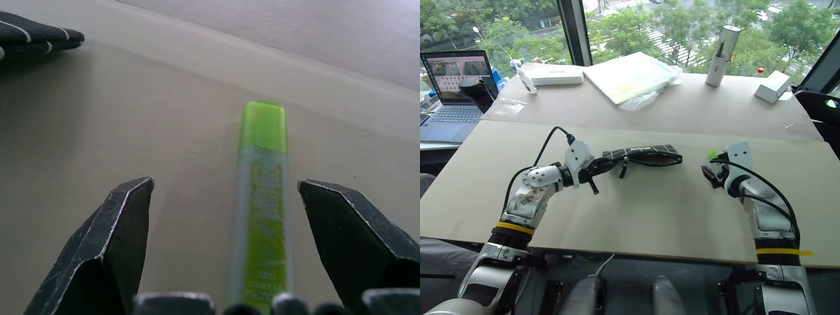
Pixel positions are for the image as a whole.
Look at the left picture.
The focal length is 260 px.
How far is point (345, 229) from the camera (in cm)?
7.2
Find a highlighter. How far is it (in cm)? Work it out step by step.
Pixel: (263, 210)
Edge pixels: (235, 206), (286, 209)
Size in the image = √((286 - 235)² + (209 - 206)²) = 51 px
Real size ≈ 2.2 cm
Distance from the camera = focal length · real size / size in the image = 260 · 2.2 / 51 = 11.2 cm
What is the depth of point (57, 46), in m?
0.147
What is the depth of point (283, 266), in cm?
9.9
